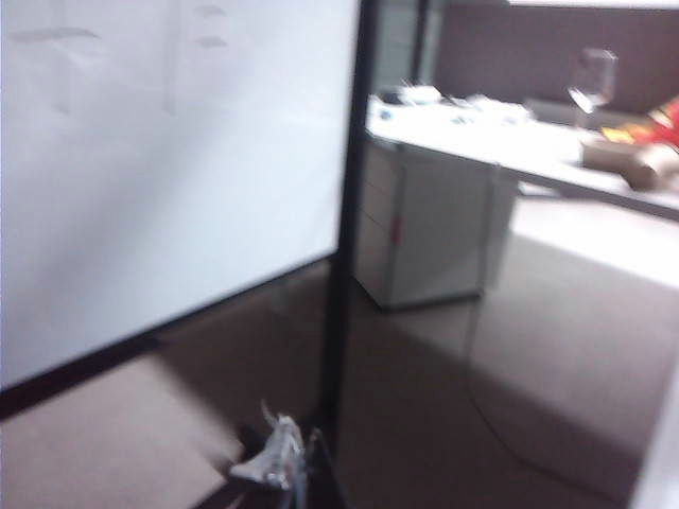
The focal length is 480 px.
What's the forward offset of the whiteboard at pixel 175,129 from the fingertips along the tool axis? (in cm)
Approximately 41.0 centimetres.
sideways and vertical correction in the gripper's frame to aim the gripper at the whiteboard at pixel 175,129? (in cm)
Left 16.5 centimetres; down 4.3 centimetres.
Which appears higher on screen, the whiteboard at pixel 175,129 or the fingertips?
The whiteboard at pixel 175,129.
